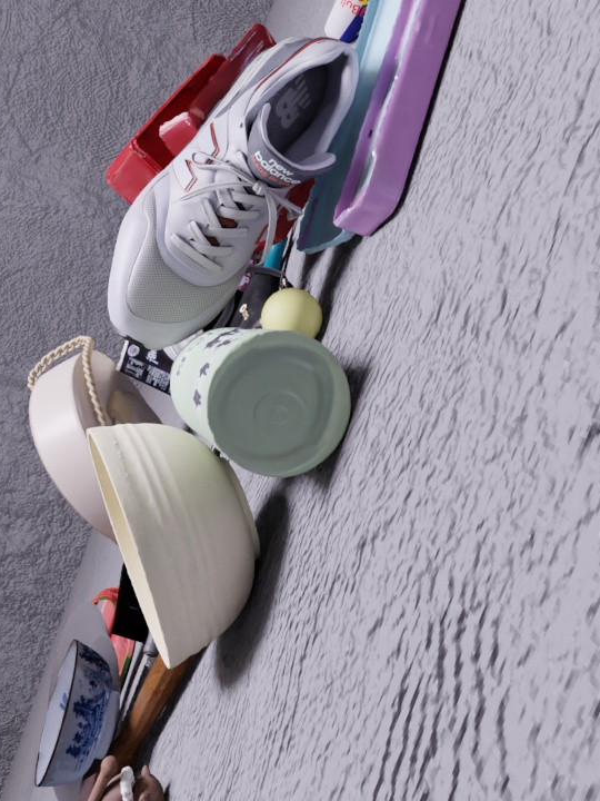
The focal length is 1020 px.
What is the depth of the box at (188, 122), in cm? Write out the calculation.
Edge pixels: (274, 41), (274, 237)
True size across the view ≈ 15.3 cm
Size in the image = 237 - 41 = 196 px
Distance from the camera = focal length × true size / size in the image = 1020 × 15.3 / 196 = 79.6 cm
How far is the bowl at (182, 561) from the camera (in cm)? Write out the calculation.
Edge pixels: (96, 427), (183, 662)
True size across the view ≈ 15.2 cm
Size in the image = √((183 - 96)² + (662 - 427)²) = 251 px
Distance from the camera = focal length × true size / size in the image = 1020 × 15.2 / 251 = 61.8 cm
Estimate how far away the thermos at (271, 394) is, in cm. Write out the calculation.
Edge pixels: (170, 397), (350, 397)
True size across the view ≈ 11.1 cm
Size in the image = 350 - 170 = 180 px
Distance from the camera = focal length × true size / size in the image = 1020 × 11.1 / 180 = 62.9 cm
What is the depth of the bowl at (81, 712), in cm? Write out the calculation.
Edge pixels: (87, 644), (56, 786)
True size across the view ≈ 11.3 cm
Size in the image = √((87 - 56)² + (786 - 644)²) = 145 px
Distance from the camera = focal length × true size / size in the image = 1020 × 11.3 / 145 = 79.5 cm
